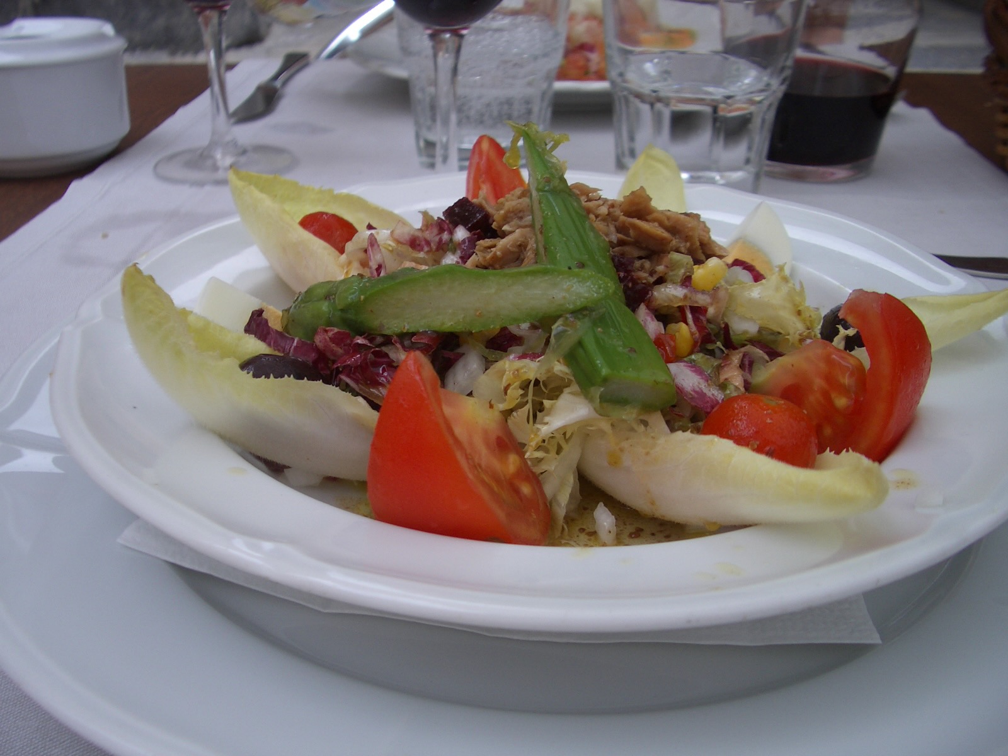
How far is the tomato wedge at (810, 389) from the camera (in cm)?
22.4
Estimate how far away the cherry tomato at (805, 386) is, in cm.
22.4
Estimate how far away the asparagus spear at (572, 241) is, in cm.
24.6
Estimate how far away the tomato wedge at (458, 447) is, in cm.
21.2
